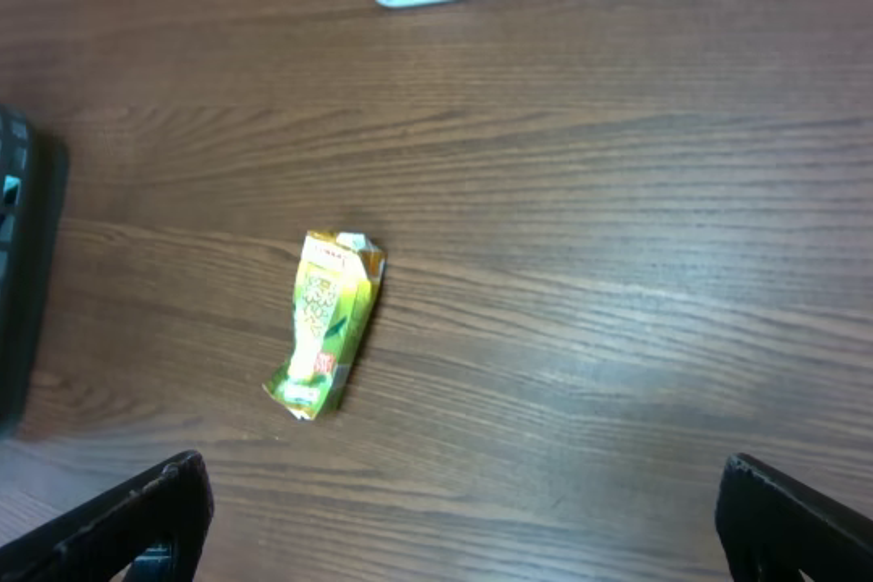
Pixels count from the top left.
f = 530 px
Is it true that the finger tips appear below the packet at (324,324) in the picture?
yes
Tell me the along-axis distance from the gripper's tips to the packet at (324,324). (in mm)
roughly 261 mm
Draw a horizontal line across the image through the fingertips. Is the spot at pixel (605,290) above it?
yes
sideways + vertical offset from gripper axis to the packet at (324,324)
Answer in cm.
10.0 cm to the left / 10.9 cm down
